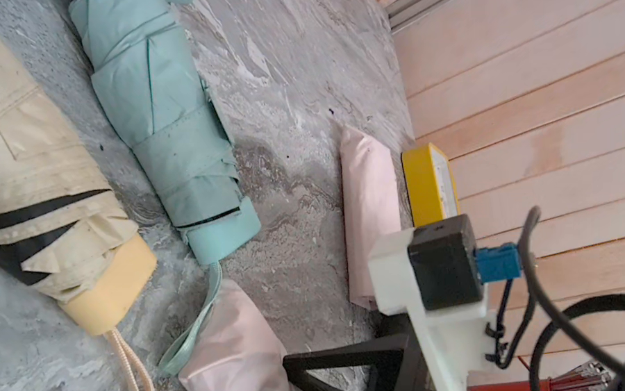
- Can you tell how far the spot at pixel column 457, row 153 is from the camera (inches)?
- ~32 inches
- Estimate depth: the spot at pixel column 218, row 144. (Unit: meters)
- ~0.28 meters
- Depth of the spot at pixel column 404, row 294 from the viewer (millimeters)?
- ~198 millimeters
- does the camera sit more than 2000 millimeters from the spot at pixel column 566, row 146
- nope
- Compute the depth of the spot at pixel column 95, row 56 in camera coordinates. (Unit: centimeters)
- ~26 centimeters
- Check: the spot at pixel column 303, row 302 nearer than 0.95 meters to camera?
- yep
